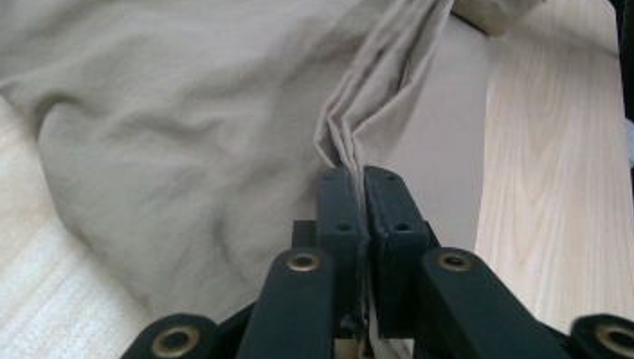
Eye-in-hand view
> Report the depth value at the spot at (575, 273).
19.3 cm
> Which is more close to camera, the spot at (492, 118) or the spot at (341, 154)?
The spot at (341, 154)
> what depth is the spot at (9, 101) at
12.6 cm
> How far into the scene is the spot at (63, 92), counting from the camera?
12.1 cm
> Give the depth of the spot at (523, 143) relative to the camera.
23.4 cm
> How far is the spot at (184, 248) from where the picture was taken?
10.5 cm
